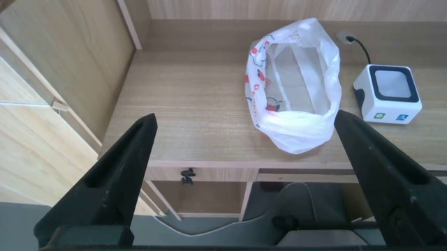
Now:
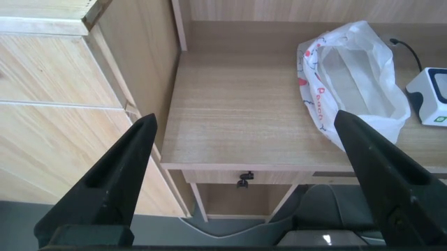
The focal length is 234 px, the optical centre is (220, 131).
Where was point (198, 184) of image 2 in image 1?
[153, 181]
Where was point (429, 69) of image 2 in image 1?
[370, 66]
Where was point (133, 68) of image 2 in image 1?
[60, 66]
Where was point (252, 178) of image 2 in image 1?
[194, 174]
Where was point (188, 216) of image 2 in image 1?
[162, 214]
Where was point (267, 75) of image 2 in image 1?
[218, 73]
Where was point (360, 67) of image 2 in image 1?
[311, 65]
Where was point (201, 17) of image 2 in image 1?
[160, 16]
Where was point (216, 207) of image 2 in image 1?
[188, 205]
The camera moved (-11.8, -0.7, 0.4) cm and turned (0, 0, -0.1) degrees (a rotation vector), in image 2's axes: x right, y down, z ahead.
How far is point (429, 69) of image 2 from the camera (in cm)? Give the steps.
Match in image 1: (370, 66)
Lens distortion: small
With the camera's turn undone = (370, 66) rotated by (0, 0, 0.1) degrees = (370, 66)
Parallax in x = 370 - 429 = -59 px
Pixels from centre = 370 - 220 = 150 px
Depth = (focal length * move right - pixels from centre * move ahead) / parallax = (234 * (-11.8) - 150 * 0.4) / (-59) = (-2761.2 - 60) / (-59) = -2821.2 / (-59) = 47.8 cm
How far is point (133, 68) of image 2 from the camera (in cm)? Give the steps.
Match in image 1: (60, 66)
Lens distortion: small
With the camera's turn undone = (60, 66) rotated by (0, 0, 0.1) degrees = (60, 66)
Parallax in x = 60 - 133 = -73 px
Pixels from centre = 60 - 220 = -160 px
Depth = (focal length * move right - pixels from centre * move ahead) / parallax = (234 * (-11.8) - (-160) * 0.4) / (-73) = (-2761.2 - (-64)) / (-73) = -2697.2 / (-73) = 36.9 cm
